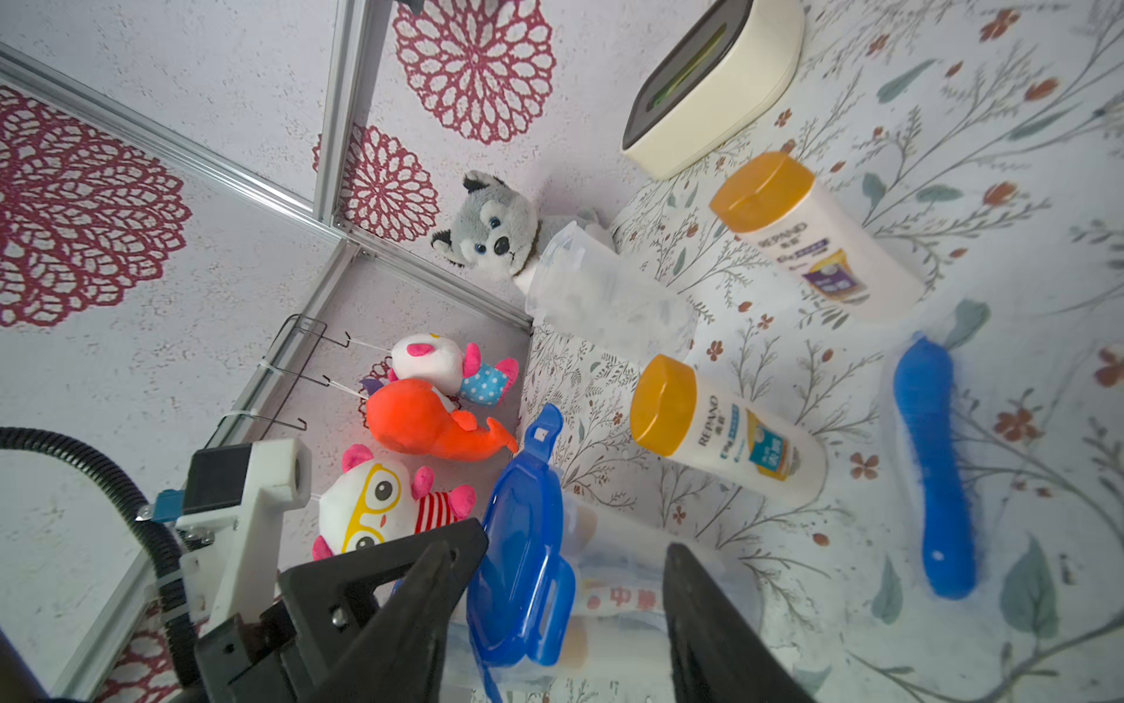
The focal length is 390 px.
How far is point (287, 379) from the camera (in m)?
0.567
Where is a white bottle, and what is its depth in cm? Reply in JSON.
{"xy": [696, 423], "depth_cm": 18.1}
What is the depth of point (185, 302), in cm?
56.8
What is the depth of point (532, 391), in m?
0.650
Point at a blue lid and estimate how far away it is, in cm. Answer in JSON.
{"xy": [524, 567], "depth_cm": 16.2}
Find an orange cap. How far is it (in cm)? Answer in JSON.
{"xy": [767, 186], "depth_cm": 17.1}
